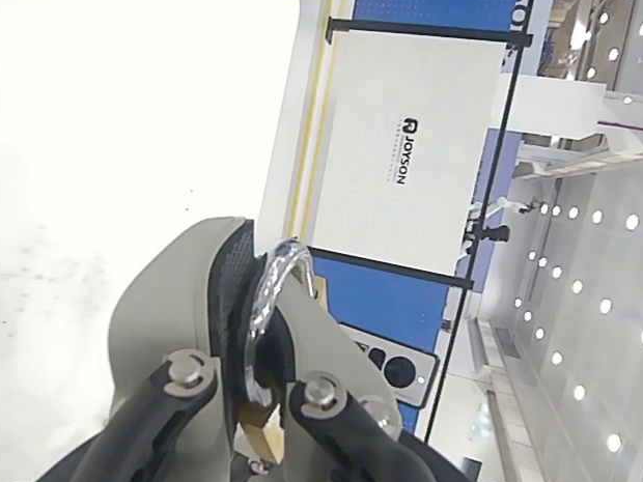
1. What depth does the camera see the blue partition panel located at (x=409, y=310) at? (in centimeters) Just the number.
319.0
